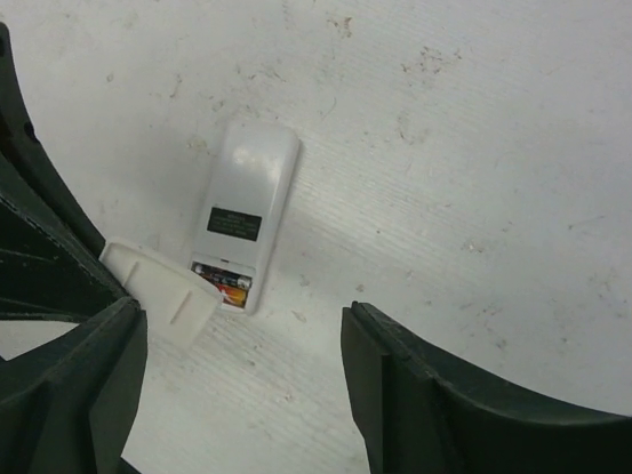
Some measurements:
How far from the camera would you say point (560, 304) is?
About 315 mm.
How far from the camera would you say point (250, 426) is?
About 331 mm.
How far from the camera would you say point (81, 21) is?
About 398 mm.
